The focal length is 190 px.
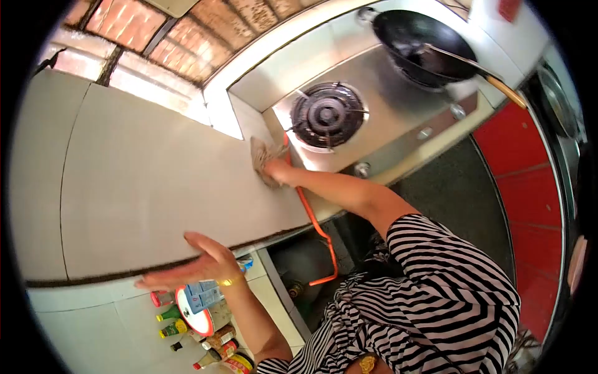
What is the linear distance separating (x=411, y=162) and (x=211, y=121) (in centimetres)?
72.1

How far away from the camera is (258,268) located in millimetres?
552

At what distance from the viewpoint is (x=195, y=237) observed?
218 millimetres

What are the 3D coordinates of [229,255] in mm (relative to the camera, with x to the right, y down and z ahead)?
(-104, 93, 252)

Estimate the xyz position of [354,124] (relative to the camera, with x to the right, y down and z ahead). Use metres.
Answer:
(0.160, -0.199, 0.535)

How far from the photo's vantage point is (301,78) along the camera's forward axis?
70.6cm

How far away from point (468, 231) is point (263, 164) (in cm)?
152.5

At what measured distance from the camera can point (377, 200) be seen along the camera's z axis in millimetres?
293

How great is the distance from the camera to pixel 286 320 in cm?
50.2

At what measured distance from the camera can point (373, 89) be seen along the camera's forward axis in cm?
67.0

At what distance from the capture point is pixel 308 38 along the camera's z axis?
571 millimetres

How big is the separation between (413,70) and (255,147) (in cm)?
54.0

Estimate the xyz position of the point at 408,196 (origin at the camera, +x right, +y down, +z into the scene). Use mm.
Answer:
(711, 43, 1121)

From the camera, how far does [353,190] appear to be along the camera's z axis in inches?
12.96

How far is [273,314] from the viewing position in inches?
20.11

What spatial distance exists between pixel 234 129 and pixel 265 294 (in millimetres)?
538
